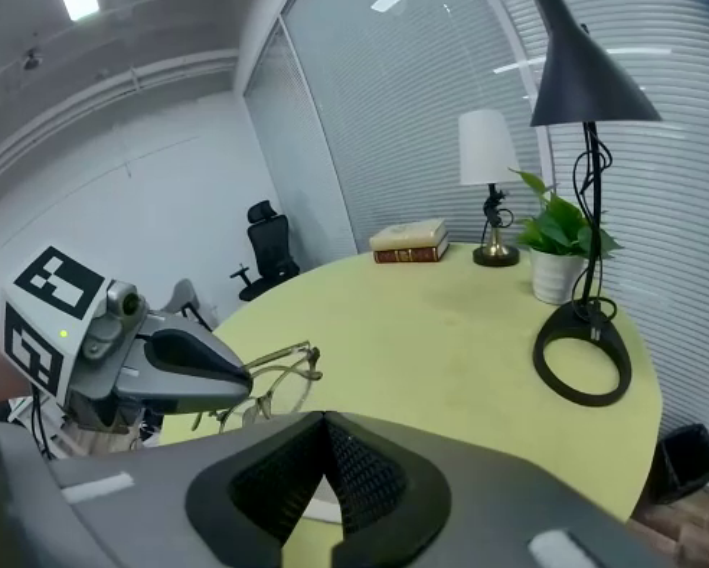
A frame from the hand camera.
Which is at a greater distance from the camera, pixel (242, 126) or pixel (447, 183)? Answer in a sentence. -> The farther one is pixel (242, 126).
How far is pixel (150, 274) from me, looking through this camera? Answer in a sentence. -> The depth is 165 cm.
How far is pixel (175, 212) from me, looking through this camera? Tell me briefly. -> 171 cm from the camera.
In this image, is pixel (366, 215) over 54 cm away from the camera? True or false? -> true
